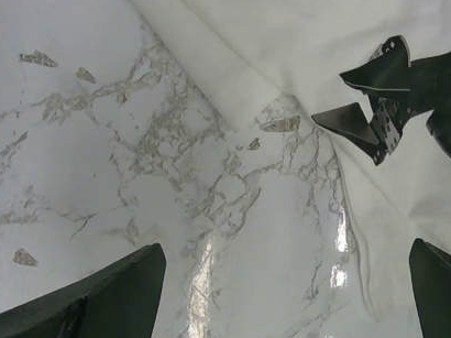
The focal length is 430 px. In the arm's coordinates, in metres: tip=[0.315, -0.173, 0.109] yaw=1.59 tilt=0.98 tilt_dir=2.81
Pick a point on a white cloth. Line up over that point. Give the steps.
White cloth: at (257, 14)
Going straight down, the gripper lands at: (205, 238)
Gap right in the image ≈ 0.028 m
Gap up in the image ≈ 0.126 m
Image right, in the arm's axes = (cos(yaw), sin(yaw)) = (cos(1.59), sin(1.59)) = (-0.019, 1.000)
Image up, in the arm's axes = (-sin(yaw), cos(yaw)) = (-1.000, -0.019)
Move = gap right · image right + gap up · image up = 0.028 · (-0.019, 1.000) + 0.126 · (-1.000, -0.019) = (-0.127, 0.026) m
New position = tip + move = (0.315, -0.173) + (-0.127, 0.026) = (0.188, -0.147) m
Distance to move = √((-0.127)² + 0.026²) = 0.130 m
Lined up already (within 0.02 m)? 0.130 ≥ 0.02, so no
